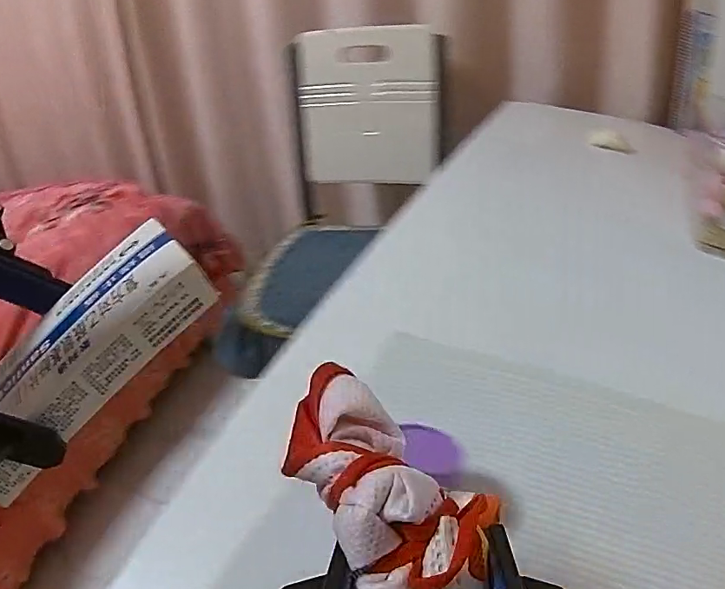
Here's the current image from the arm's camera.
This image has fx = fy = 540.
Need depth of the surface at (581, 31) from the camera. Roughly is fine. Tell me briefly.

The depth of the surface at (581, 31) is 106 cm.

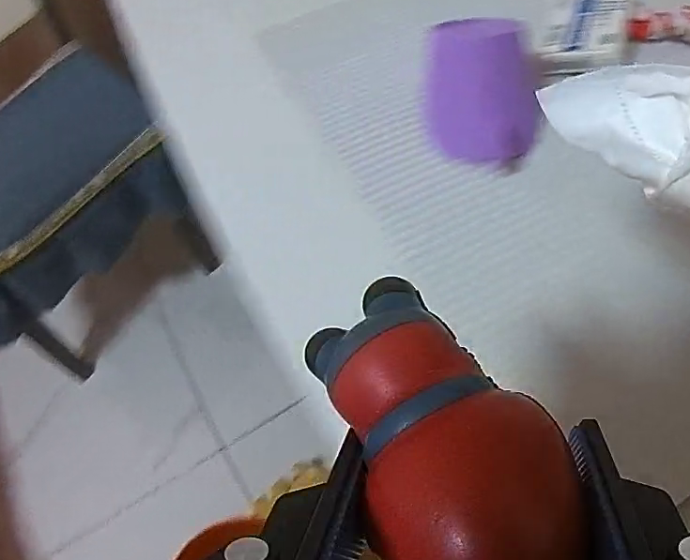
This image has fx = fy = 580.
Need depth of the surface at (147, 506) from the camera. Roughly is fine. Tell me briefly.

The depth of the surface at (147, 506) is 95 cm.

